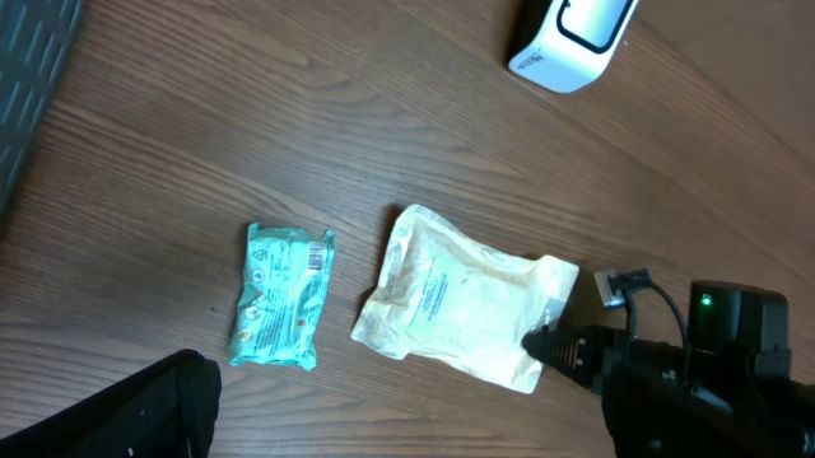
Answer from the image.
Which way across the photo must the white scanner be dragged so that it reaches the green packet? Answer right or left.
Left
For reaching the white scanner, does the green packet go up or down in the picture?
Up
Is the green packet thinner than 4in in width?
Yes
